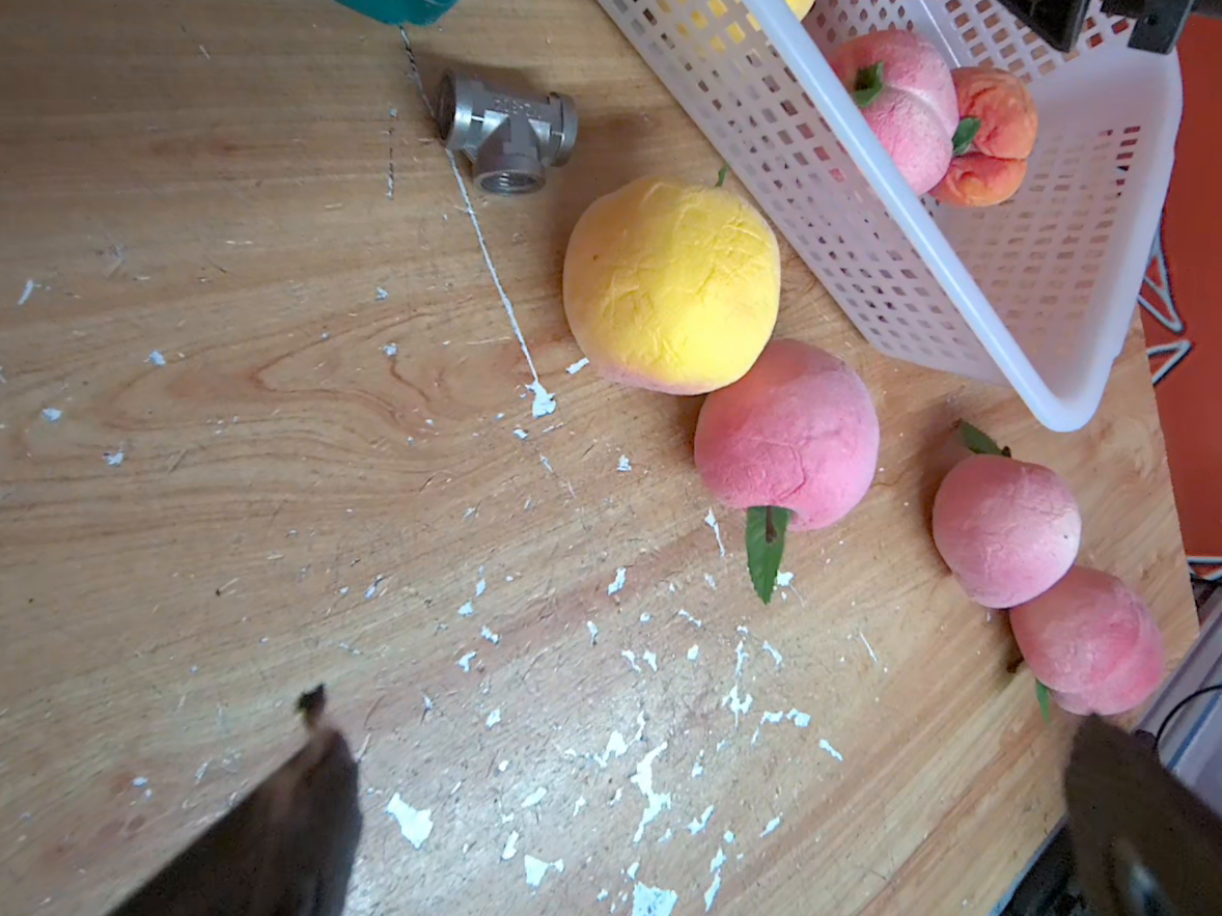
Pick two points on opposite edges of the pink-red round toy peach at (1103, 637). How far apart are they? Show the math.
True size: about 7.1 cm
Opposite edges: (1040, 681), (1147, 608)
Size in the image = sqrt((1147 - 1040)^2 + (681 - 608)^2) = 130 px
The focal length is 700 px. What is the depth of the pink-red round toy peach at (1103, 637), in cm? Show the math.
Depth = focal length * true size / size in the image = 700 * 7.1 / 130 = 38.2 cm
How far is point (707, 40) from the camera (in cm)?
25.7
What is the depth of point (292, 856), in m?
0.083
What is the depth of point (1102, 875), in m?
0.085
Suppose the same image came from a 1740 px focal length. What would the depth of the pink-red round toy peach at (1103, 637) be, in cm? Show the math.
Depth = focal length * true size / size in the image = 1740 * 7.1 / 130 = 95.0 cm
